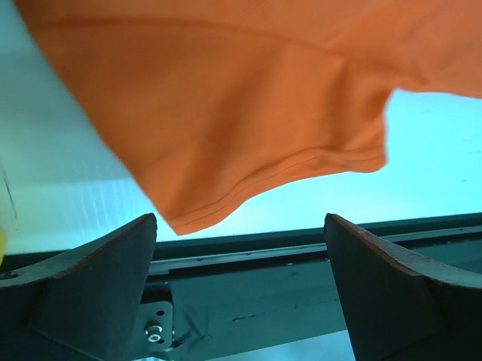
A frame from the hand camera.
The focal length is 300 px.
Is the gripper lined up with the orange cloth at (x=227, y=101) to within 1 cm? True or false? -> False.
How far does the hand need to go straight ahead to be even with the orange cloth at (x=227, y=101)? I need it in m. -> 0.056
